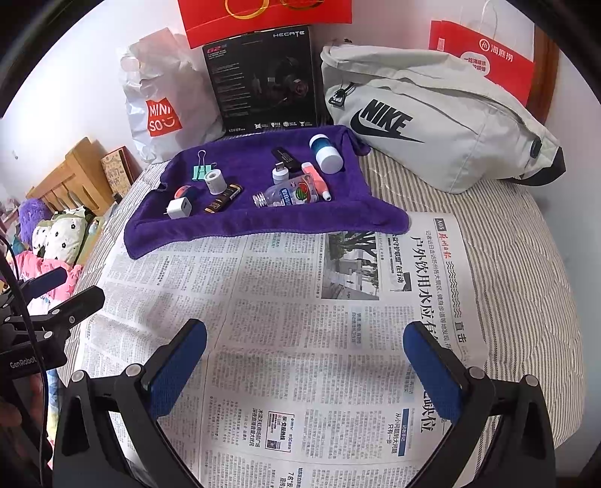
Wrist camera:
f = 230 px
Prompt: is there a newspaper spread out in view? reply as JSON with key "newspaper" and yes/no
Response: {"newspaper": "yes"}

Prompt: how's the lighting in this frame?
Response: Bright and fairly even

Prompt: Range to the pink tube near (317, 180)?
Response: 312 millimeters

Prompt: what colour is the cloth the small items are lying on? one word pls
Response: Purple

Prompt: Could you figure out which of the spot near (280, 175) and the spot at pixel (225, 306) is farther away?
Response: the spot near (280, 175)

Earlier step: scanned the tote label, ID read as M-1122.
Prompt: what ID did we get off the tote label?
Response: M-1122

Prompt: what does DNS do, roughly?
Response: Translates domain names to IP addresses

Prompt: how far the spot near (280, 175) from the pink tube near (317, 180)
Response: 54 millimeters

